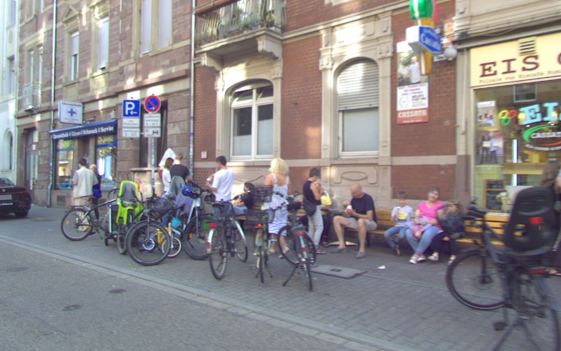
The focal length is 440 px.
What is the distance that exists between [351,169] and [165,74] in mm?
6843

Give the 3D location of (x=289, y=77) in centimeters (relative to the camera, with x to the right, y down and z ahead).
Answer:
(21, -216, 993)

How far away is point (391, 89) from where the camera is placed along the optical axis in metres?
8.21

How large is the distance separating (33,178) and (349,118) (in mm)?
17532

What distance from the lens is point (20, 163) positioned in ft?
70.5

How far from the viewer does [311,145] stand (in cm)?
952

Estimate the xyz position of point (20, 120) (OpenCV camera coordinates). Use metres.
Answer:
(-12.55, -2.60, 21.42)

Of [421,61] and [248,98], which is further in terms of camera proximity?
[248,98]

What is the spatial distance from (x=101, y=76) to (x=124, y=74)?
1974mm

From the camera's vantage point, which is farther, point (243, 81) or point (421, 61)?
point (243, 81)

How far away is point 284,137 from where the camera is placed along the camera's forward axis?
1004 cm

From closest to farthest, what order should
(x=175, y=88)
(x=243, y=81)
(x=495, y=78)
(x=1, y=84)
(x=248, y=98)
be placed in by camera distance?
(x=495, y=78)
(x=243, y=81)
(x=175, y=88)
(x=248, y=98)
(x=1, y=84)

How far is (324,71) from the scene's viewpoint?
9229 mm

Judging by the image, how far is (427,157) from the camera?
7764 millimetres

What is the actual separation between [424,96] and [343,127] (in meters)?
1.98

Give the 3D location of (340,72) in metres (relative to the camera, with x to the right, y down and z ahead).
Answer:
(1.27, -2.11, 9.22)

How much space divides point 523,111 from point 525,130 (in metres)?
0.97

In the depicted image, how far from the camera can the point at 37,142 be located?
65.1 feet

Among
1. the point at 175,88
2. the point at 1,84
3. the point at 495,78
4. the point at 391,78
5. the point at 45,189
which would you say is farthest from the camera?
the point at 1,84

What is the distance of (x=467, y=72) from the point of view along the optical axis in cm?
728

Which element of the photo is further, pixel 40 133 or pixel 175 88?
pixel 40 133

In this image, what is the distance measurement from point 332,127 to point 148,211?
4061 mm

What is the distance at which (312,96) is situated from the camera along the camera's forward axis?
9457mm
